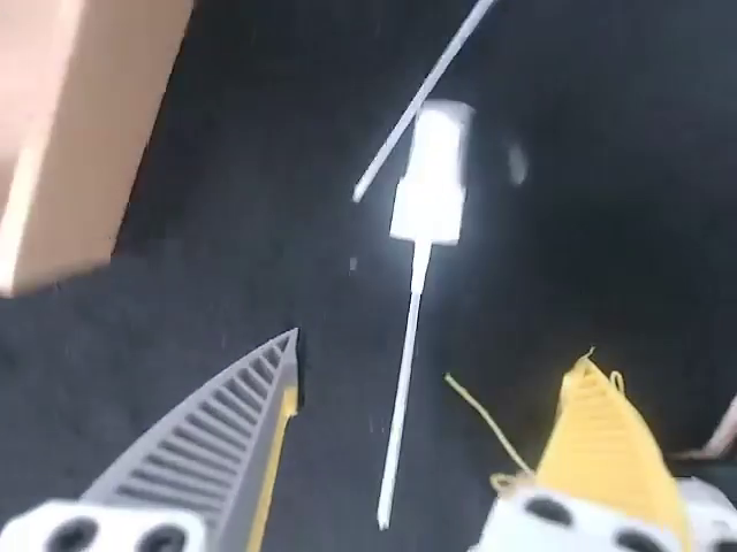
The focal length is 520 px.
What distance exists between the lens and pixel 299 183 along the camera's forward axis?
204 millimetres

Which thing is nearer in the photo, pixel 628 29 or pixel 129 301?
pixel 628 29

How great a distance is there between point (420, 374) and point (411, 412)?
1.6 centimetres

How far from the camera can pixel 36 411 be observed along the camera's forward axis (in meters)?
0.24

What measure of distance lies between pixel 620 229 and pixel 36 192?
0.19 meters

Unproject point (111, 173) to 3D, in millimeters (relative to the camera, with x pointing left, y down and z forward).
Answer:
(91, -36, 196)

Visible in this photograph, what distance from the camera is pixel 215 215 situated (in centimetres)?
21.4

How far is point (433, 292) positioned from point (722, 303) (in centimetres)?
9.6

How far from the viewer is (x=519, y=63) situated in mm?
180

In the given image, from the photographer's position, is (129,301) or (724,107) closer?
(724,107)

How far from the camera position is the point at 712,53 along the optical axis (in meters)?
0.17

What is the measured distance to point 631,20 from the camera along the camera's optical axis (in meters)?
0.17

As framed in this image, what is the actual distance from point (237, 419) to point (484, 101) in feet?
0.45

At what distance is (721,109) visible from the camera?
6.61 inches

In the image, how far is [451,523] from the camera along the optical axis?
0.683 feet

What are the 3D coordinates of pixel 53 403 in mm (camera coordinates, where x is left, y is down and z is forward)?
(138, 61, 241)

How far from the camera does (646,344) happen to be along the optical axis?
182 mm

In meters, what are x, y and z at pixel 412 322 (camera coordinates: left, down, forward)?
(-0.022, 0.020, 0.200)

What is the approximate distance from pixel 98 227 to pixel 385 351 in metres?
0.12

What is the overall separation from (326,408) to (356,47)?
0.14 m
